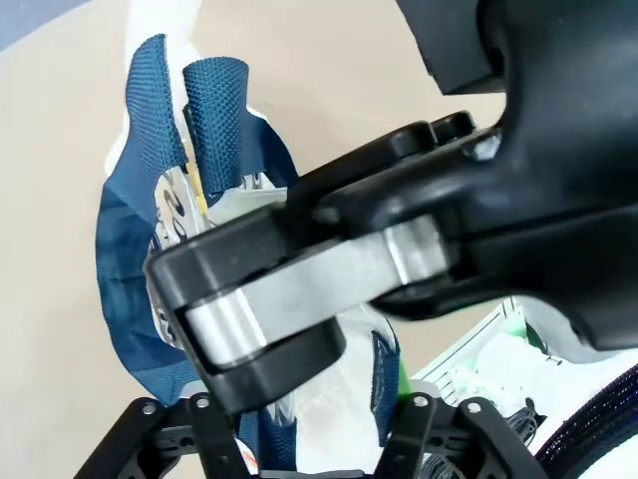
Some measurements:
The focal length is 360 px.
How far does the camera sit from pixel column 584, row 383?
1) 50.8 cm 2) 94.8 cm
1)
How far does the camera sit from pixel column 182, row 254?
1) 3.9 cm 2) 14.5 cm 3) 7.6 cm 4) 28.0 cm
3)
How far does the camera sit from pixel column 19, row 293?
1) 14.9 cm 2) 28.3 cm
2)
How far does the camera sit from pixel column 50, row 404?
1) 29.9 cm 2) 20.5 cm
1)
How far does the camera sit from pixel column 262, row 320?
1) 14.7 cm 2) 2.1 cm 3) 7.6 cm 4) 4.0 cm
3)
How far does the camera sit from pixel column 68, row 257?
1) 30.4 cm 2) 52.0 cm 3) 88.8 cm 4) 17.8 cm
1)
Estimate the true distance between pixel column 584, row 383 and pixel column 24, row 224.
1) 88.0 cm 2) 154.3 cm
1)
